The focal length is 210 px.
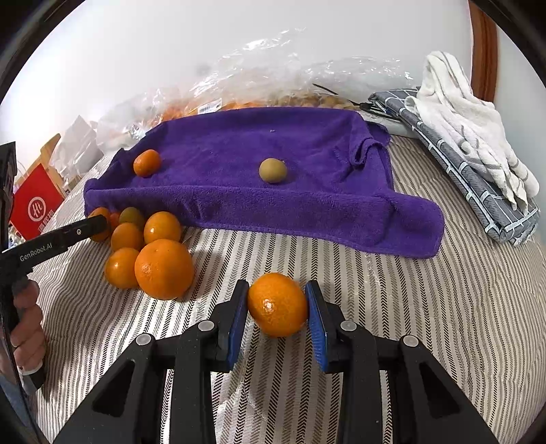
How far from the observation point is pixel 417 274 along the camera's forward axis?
125mm

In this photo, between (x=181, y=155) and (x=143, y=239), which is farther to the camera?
(x=181, y=155)

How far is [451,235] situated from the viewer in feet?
0.466

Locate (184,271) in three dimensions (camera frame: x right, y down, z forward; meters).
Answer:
(-0.058, 0.025, 0.121)

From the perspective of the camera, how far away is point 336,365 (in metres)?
0.060

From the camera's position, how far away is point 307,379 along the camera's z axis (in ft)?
0.301

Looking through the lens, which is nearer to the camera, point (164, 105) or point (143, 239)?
point (143, 239)

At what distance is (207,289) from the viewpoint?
134mm

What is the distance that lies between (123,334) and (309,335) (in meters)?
0.132

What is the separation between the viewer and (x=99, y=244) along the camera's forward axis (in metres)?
0.172

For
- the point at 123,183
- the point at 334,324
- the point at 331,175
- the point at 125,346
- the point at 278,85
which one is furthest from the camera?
the point at 278,85

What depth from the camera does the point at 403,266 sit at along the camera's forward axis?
13.2 cm

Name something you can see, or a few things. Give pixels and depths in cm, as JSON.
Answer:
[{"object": "striped quilt", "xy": [427, 324], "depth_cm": 10.0}, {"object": "mandarin", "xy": [277, 304], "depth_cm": 9.4}]

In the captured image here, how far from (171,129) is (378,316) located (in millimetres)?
385

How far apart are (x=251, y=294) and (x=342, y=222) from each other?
77 millimetres

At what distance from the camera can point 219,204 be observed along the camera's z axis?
149mm

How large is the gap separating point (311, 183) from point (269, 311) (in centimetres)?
13.1

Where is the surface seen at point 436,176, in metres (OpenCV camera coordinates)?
(0.201, -0.070, 0.201)
